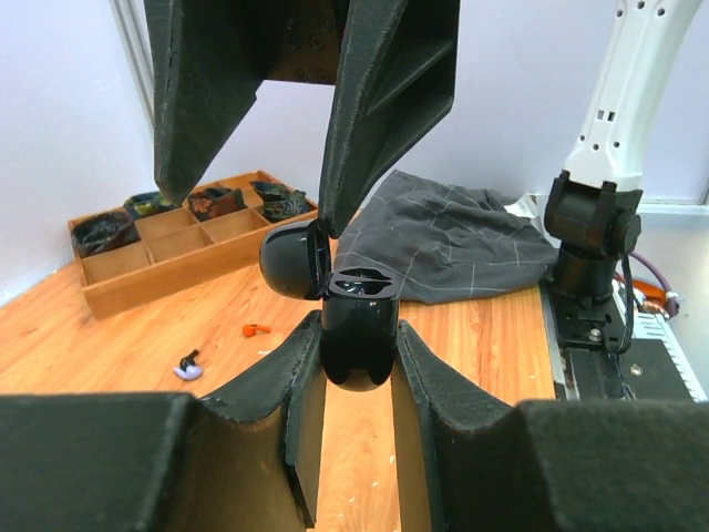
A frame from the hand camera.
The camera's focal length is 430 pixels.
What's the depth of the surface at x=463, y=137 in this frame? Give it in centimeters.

76.2

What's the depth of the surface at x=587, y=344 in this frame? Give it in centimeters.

44.8

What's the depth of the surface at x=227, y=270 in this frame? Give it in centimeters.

62.6

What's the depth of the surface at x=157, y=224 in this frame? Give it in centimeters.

70.7

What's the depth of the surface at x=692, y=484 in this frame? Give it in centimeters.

3.0

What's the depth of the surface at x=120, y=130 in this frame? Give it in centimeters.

81.0

